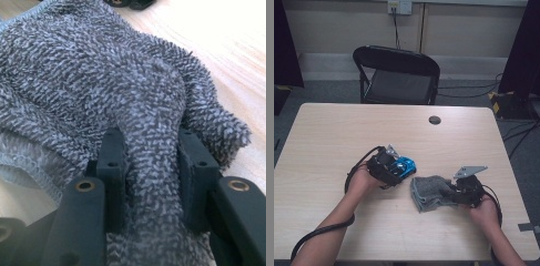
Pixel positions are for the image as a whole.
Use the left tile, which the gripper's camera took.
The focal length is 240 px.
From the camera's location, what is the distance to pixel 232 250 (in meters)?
0.057

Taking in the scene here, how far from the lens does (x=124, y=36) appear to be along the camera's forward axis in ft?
0.367

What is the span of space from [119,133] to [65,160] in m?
0.022

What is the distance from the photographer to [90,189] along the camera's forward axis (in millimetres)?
65

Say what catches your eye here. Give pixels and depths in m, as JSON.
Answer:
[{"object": "cloth", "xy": [74, 83], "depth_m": 0.095}]

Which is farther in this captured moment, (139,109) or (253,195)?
(139,109)

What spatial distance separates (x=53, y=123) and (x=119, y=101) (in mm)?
27

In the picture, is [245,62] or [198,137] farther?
[245,62]

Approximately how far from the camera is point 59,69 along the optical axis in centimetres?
9.6

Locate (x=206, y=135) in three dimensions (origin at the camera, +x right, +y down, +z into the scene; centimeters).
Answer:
(2.8, 0.1, 9.2)

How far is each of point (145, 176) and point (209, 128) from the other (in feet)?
0.106

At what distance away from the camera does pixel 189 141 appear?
0.085 m

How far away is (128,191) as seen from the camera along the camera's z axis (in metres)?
0.077

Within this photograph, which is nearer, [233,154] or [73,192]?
[73,192]

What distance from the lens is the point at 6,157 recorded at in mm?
94

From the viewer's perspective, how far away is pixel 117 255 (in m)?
0.071

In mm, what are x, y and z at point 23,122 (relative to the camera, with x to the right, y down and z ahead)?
(-42, -4, 91)

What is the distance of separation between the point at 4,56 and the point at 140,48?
5.8 centimetres
